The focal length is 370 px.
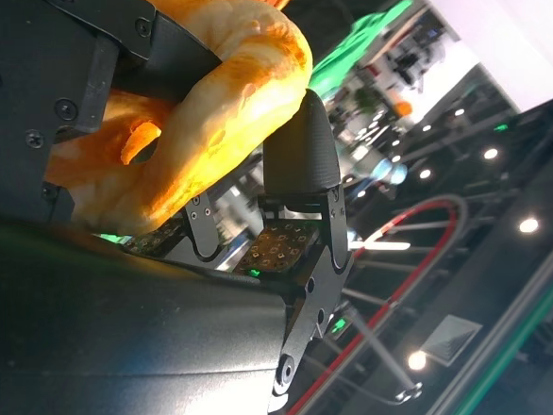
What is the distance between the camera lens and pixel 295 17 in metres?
1.009

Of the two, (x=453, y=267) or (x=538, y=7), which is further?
(x=453, y=267)

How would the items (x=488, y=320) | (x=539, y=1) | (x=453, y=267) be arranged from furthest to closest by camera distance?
(x=453, y=267), (x=488, y=320), (x=539, y=1)

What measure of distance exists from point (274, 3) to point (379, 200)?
593.0 centimetres

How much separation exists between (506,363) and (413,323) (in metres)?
1.197

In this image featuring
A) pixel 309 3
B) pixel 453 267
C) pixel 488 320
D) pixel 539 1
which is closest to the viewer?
pixel 309 3

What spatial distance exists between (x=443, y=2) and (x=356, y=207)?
12.946 feet

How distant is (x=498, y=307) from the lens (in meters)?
3.162

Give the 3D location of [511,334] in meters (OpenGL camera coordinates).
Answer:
(1.796, -0.970, -2.712)

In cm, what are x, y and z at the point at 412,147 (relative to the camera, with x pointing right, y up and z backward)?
(229.4, 100.8, -605.7)

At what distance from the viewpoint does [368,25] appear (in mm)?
1069

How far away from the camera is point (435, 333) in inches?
135.48

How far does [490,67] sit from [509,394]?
2.363 metres

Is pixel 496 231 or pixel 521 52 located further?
pixel 496 231

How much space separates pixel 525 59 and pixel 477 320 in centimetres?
220.8

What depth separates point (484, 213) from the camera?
4.320 m

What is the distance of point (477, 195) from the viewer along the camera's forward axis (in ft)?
15.346

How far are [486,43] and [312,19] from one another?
6.850 feet

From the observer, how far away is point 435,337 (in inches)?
134.28

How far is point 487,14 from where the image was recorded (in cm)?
231.2

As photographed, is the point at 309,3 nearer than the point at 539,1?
Yes

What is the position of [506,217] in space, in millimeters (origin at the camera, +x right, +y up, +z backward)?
(2552, -111, -3948)

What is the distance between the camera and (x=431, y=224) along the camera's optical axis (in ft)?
16.313
